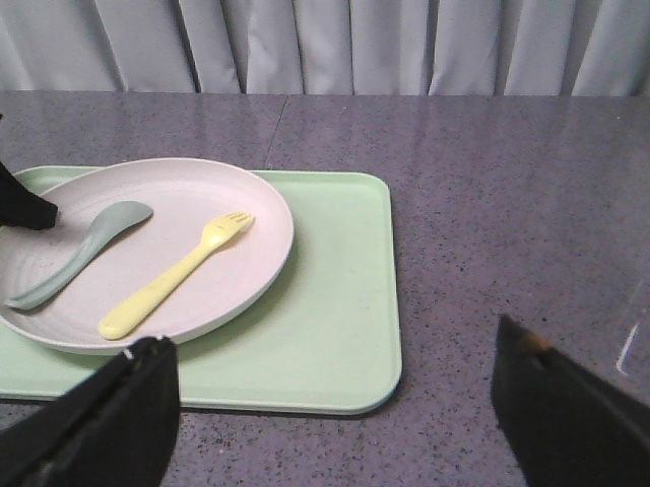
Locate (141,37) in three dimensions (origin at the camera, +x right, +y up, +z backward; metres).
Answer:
(-0.237, 0.257, -0.664)

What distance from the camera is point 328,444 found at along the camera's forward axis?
0.921 feet

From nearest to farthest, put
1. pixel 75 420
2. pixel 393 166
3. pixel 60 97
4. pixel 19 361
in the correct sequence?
pixel 75 420 < pixel 19 361 < pixel 393 166 < pixel 60 97

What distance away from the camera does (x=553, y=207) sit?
46.3cm

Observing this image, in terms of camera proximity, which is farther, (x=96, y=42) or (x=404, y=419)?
(x=96, y=42)

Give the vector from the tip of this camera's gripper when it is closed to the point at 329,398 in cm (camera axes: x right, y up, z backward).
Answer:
(0.2, -6.8, -18.5)

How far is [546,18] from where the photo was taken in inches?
24.30

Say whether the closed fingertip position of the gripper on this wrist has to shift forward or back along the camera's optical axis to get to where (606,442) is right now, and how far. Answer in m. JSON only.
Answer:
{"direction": "back", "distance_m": 0.044}

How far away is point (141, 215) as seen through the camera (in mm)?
437

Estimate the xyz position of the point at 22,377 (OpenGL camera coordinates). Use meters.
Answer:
(-0.189, -0.092, -0.318)

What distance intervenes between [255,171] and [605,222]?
12.88 inches

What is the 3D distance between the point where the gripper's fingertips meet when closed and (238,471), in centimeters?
18.8

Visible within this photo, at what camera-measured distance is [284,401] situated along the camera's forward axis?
0.965 ft

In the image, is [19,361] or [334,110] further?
[334,110]

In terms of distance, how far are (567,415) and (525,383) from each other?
0.014 metres

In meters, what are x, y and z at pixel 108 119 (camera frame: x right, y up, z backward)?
(-0.272, 0.144, -0.643)

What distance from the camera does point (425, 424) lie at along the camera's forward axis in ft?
0.949

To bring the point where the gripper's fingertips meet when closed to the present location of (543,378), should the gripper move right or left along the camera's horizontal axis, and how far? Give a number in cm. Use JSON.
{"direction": "right", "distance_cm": 3.7}

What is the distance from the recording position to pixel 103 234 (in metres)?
0.411

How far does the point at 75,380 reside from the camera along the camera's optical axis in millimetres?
316

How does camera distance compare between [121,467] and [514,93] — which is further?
[514,93]

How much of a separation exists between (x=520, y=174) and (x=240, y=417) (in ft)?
1.221

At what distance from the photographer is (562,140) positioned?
0.571 metres

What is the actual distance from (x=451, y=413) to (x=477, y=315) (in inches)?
3.36

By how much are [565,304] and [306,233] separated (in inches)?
8.17

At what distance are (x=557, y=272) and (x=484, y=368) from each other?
0.121 m

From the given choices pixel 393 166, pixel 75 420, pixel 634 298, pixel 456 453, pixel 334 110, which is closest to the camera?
pixel 75 420
